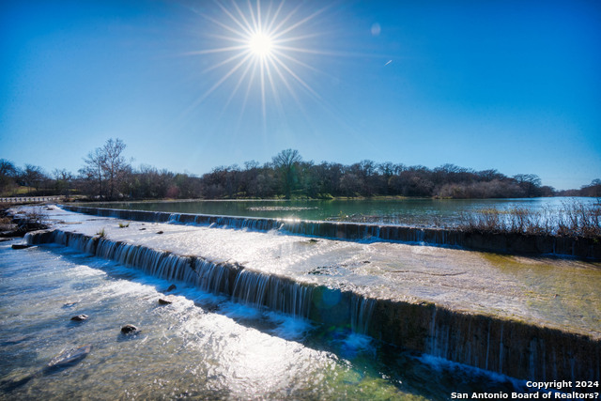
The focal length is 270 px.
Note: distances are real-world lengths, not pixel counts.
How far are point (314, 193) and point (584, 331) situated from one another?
248 feet

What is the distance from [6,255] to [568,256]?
22.9 metres

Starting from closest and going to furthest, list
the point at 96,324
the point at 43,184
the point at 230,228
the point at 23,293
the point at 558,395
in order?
1. the point at 558,395
2. the point at 96,324
3. the point at 23,293
4. the point at 230,228
5. the point at 43,184

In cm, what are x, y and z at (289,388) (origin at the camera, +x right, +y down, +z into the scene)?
(-16, 278, 393)

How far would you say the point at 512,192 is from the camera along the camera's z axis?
7106cm

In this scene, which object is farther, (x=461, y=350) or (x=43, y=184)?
(x=43, y=184)

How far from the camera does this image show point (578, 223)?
10.2 metres

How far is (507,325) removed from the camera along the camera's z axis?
400 centimetres

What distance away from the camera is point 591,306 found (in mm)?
4902

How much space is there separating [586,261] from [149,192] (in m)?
70.1

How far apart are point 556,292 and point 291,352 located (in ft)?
19.0

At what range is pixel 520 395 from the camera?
3.67 metres

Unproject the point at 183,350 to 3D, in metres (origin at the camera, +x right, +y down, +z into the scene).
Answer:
(-2.15, 2.76, 4.89)

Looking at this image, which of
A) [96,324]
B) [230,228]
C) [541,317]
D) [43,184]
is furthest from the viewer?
[43,184]

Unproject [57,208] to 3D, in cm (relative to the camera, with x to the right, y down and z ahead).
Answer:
(-3249, 101, 3556)

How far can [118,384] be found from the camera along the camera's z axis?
13.0 feet

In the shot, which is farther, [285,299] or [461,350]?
[285,299]

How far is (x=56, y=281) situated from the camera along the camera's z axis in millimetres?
8711

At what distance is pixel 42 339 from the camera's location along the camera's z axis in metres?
5.21

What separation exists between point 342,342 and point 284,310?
5.71 feet

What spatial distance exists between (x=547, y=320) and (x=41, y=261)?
16.4 metres

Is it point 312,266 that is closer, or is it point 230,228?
point 312,266

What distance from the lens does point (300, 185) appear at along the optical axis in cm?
7925
